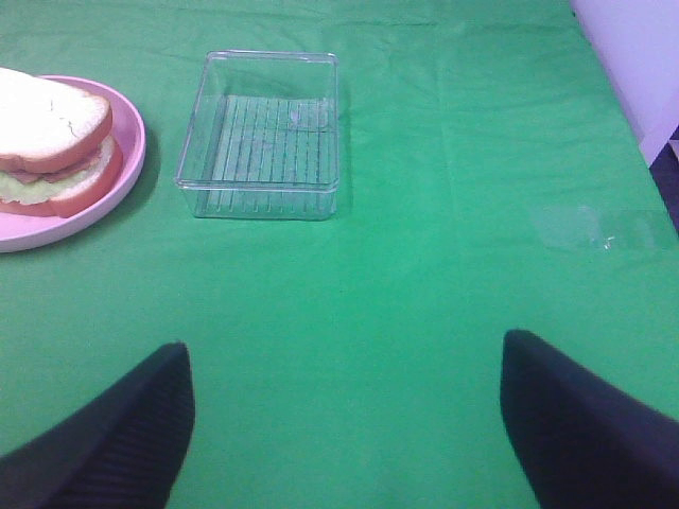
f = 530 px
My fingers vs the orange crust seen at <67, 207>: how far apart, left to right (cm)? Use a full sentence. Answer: The left-right offset of the orange crust seen at <67, 207> with respect to the end effector is 21.6 cm to the left.
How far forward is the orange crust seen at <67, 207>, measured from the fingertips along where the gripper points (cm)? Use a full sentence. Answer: The along-axis distance from the fingertips to the orange crust seen at <67, 207> works out to 32.2 cm.
